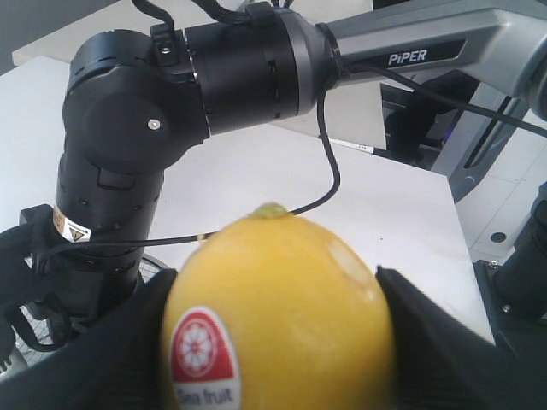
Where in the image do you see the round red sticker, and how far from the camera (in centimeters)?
(203, 351), 8.3 centimeters

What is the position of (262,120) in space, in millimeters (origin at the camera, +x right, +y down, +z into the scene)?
(-6, -40, 252)

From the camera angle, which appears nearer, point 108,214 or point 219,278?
point 219,278

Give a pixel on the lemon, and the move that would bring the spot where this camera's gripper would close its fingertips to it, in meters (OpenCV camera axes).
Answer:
[282, 290], offset (0.000, -0.011, -0.035)

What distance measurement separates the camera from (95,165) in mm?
230

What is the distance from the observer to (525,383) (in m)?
0.07

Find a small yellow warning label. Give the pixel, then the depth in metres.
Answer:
[68,225], 0.261 metres

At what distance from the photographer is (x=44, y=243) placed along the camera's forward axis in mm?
270

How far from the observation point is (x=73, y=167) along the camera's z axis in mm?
237

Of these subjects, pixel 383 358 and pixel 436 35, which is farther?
pixel 436 35

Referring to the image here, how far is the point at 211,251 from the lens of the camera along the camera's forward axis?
9.6 cm

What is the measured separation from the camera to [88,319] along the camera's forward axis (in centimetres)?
29.6

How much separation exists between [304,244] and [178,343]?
0.110 ft

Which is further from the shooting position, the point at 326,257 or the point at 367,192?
the point at 367,192

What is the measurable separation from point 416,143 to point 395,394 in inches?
86.71

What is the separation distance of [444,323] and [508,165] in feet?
4.06

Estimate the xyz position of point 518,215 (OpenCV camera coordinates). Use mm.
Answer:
(719, 87, 1244)

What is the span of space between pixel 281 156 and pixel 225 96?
1.365ft

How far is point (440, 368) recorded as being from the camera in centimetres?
7.5

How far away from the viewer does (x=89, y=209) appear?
0.25m
